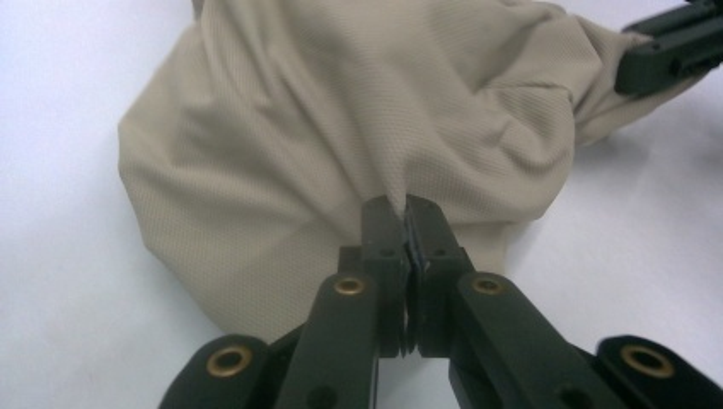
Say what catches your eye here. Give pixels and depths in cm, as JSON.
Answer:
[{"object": "cloth", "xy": [341, 109], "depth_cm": 11.1}]

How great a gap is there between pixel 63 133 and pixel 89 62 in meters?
0.05

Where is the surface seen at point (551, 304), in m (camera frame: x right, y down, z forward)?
(0.079, 0.042, 0.154)

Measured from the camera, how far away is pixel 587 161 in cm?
21.3

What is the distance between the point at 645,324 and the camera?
156 millimetres

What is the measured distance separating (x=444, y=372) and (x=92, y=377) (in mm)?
111

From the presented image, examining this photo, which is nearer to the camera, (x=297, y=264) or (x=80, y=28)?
(x=297, y=264)

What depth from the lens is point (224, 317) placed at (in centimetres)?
9.7

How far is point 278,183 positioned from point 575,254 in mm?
141

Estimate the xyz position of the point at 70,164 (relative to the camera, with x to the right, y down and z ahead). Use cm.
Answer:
(-11.7, -1.6, 14.8)

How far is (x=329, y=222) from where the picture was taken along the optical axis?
11.2 cm

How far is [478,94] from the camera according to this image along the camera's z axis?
0.14 meters

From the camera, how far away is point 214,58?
10.8 centimetres

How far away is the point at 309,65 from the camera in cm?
11.4

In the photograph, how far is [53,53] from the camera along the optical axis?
7.11 inches

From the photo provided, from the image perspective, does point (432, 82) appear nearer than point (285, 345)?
No

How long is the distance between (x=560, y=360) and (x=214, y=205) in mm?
92

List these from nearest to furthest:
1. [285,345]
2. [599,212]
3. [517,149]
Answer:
[285,345]
[517,149]
[599,212]
